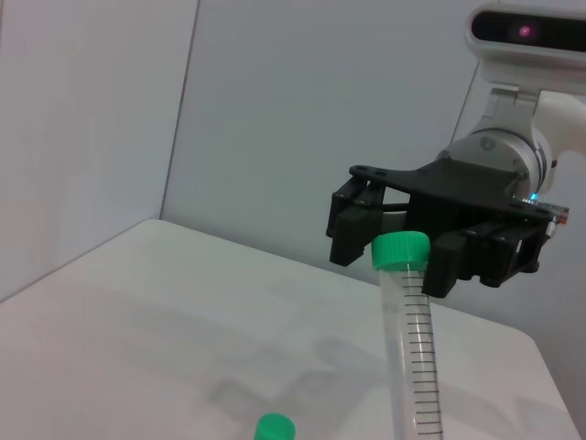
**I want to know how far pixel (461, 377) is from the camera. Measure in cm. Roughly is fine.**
It's 63 centimetres away.

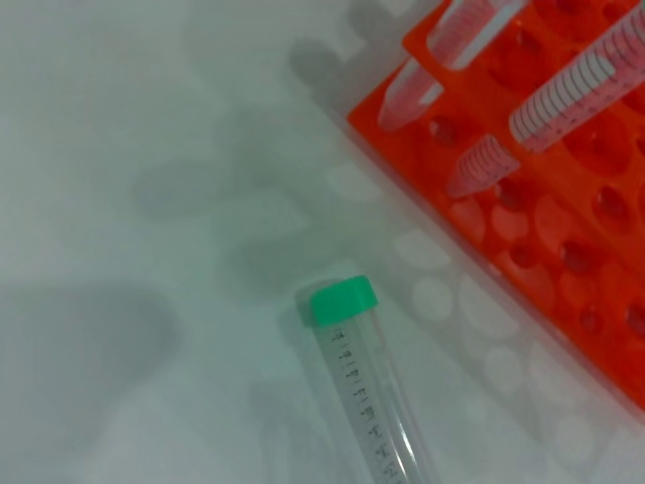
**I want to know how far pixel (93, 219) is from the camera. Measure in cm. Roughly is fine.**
It's 19 centimetres away.

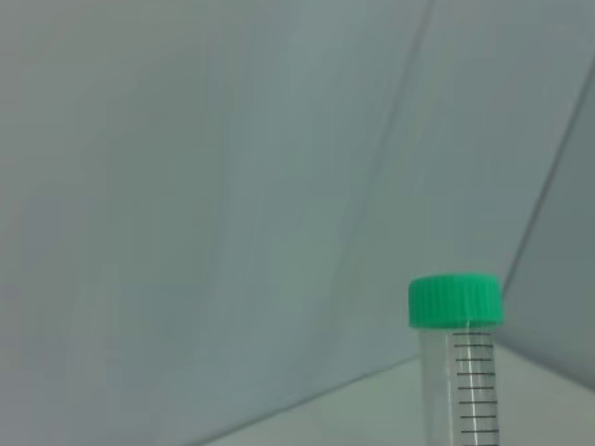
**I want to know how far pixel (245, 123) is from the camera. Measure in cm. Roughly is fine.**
It's 50 centimetres away.

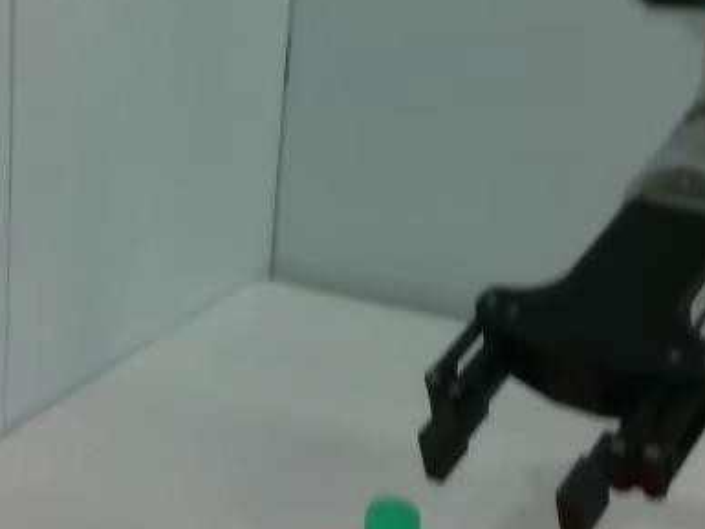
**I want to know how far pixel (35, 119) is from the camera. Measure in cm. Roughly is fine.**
It's 65 centimetres away.

